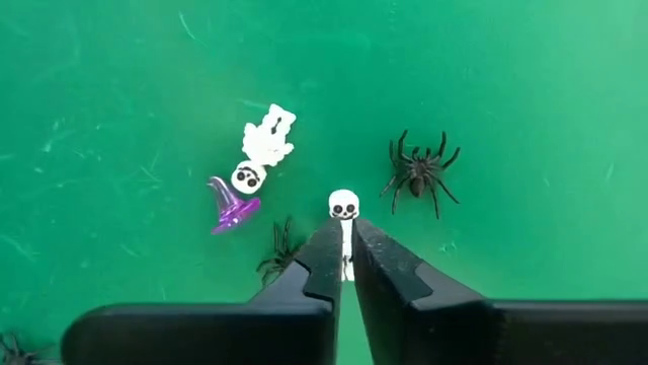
Operator: For a person standing opposite the camera and facing it, which side of the spider located at (419, 170) is the white skeleton located at (266, 148) on from their point of view, right or left?
Robot: right
Operator: Were the spider located at (419, 170) and the white skeleton located at (266, 148) swapped, would the camera then see the white skeleton located at (266, 148) to the right or left of the spider located at (419, 170)?
Robot: right
